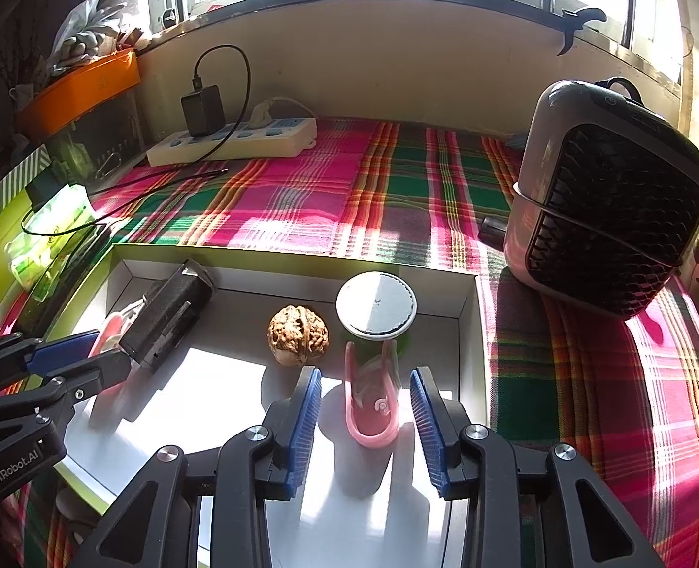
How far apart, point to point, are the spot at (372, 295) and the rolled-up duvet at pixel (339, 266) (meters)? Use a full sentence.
I can't spot any rolled-up duvet.
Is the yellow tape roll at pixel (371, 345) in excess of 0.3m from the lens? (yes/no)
There isn't a yellow tape roll in this view.
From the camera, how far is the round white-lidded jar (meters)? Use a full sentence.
The camera is separated from the round white-lidded jar by 0.128m.
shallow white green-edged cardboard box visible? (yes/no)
yes
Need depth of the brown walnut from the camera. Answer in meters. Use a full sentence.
The camera sees the brown walnut at a depth of 0.131m.
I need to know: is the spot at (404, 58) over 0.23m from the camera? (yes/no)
yes
